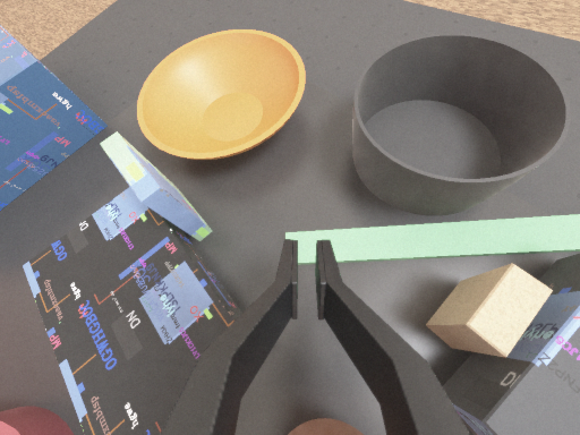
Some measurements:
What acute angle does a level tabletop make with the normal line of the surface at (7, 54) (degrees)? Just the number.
90
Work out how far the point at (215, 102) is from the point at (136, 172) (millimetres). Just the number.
135
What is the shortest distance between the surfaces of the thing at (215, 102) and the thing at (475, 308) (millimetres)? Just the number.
149
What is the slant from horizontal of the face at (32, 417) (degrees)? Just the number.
90
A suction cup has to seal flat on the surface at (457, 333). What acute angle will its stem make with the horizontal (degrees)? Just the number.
0
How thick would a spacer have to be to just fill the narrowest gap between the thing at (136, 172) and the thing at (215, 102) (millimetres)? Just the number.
13
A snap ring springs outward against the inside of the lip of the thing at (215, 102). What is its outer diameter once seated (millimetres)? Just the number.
128
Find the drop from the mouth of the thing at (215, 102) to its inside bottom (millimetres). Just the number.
32
